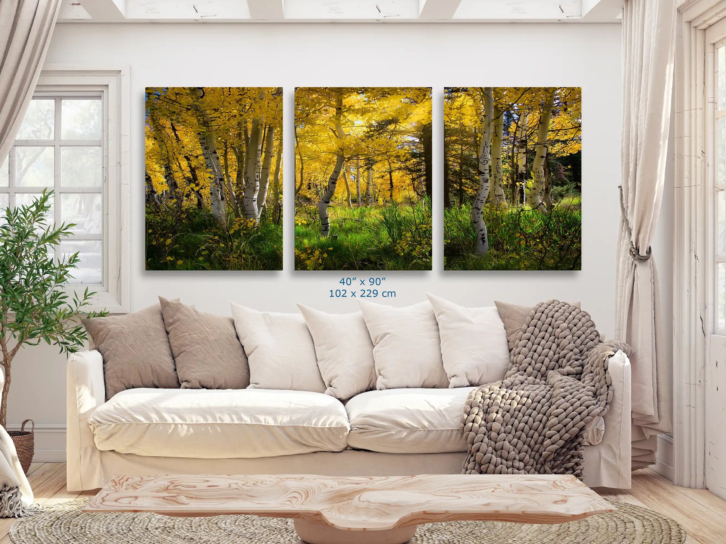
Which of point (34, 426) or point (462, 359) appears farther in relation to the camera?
point (34, 426)

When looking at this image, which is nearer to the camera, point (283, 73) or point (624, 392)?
point (624, 392)

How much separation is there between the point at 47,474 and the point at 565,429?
2700 millimetres

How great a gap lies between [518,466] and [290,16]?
9.36 ft

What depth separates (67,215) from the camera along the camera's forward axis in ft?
12.8

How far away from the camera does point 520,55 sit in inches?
154

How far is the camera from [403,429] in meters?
2.75

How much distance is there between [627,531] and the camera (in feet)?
8.20

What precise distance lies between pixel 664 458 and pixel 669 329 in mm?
685

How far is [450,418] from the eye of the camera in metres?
2.77

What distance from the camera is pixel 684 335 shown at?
3.21 m

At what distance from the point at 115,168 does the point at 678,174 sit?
3202mm

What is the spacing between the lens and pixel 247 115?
3.85 metres

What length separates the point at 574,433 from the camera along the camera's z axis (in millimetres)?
2713

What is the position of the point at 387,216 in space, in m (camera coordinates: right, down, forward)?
(0.15, -0.34, 3.87)

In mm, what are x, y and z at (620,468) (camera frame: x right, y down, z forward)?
(1153, 880, 2807)

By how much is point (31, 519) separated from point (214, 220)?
187 cm

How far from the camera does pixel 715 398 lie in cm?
303

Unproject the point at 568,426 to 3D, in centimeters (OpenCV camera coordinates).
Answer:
(89, 67, 271)

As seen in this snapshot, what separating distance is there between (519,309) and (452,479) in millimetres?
1636
